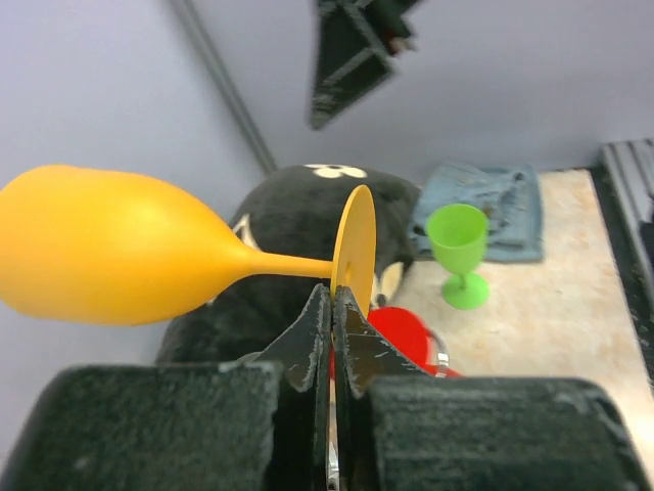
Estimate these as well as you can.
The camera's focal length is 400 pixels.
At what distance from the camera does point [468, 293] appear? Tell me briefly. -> In this image, the depth of point [468, 293] is roughly 66.9 centimeters.
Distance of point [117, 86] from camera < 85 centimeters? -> Yep
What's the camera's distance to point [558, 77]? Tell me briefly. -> From where the picture was taken, point [558, 77] is about 69.6 centimeters away.
